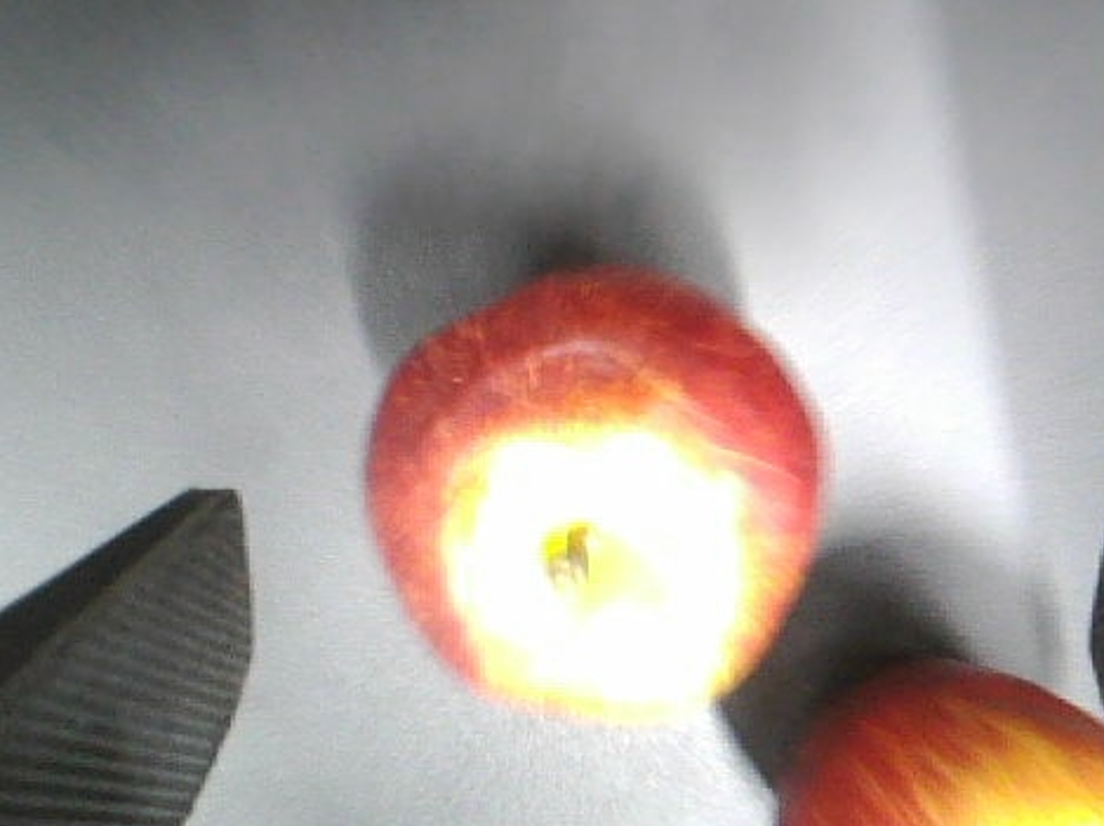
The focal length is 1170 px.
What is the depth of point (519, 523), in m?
0.16
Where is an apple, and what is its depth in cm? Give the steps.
Location: (596, 450)
Endpoints: (503, 300), (704, 702)
Apparent size = √((704 - 503)² + (702 - 300)²) = 449 px
Physical size ≈ 6.5 cm
Depth = focal length · physical size / apparent size = 1170 · 6.5 / 449 = 16.9 cm
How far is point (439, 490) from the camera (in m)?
0.16
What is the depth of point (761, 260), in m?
0.23
